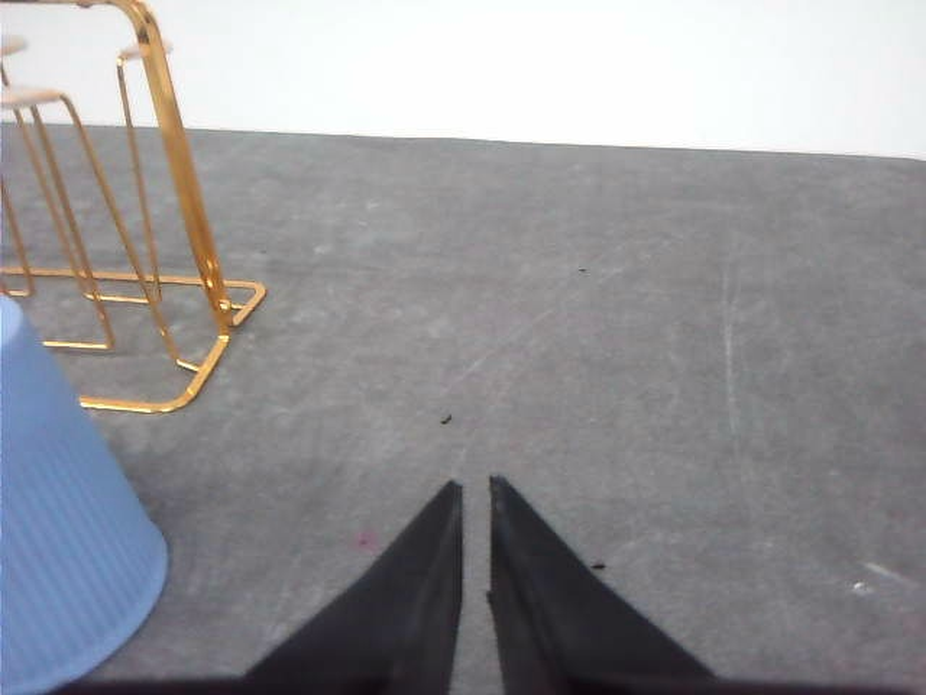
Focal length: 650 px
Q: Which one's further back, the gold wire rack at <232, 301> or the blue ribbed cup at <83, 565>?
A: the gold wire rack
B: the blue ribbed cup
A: A
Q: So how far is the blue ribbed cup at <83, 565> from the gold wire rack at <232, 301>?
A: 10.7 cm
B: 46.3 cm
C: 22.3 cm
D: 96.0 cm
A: C
